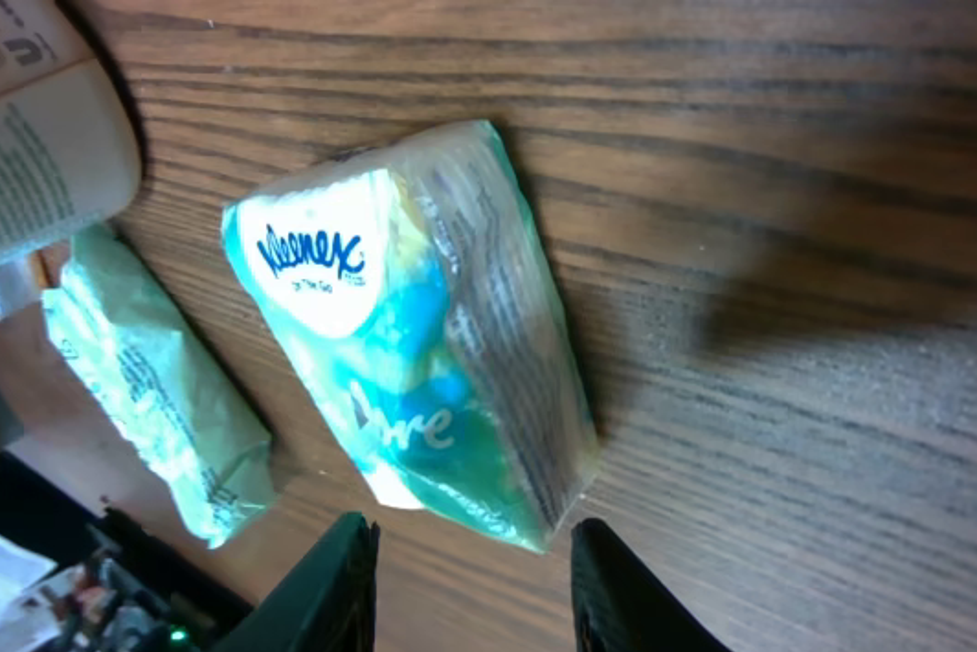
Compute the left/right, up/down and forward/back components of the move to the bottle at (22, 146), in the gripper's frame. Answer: Left: 10.4 cm, up: 5.3 cm, forward: 6.4 cm
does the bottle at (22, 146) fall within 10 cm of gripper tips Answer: Nope
